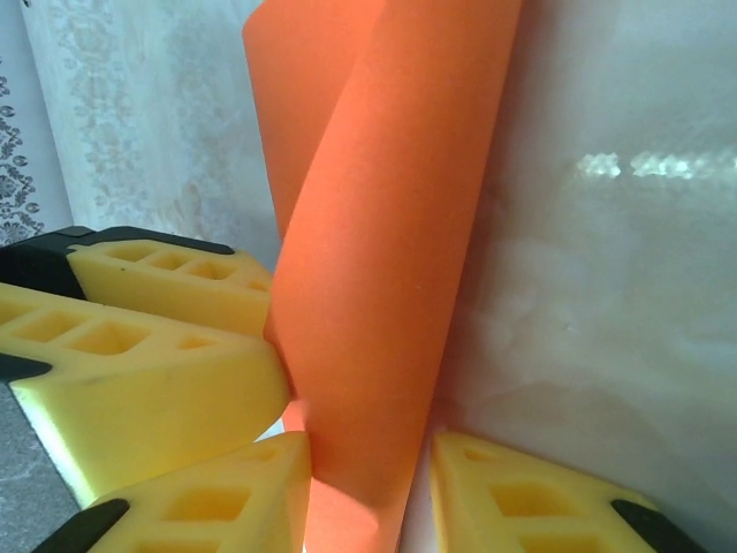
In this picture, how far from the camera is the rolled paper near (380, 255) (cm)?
I'd estimate 7.3 centimeters.
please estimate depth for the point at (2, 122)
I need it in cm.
About 54.2 centimeters from the camera.
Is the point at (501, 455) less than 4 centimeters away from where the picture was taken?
no
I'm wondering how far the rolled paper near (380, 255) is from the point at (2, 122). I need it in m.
My estimate is 0.673 meters.
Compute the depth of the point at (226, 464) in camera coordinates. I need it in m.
About 0.074 meters.
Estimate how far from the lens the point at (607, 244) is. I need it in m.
The depth is 0.063 meters.
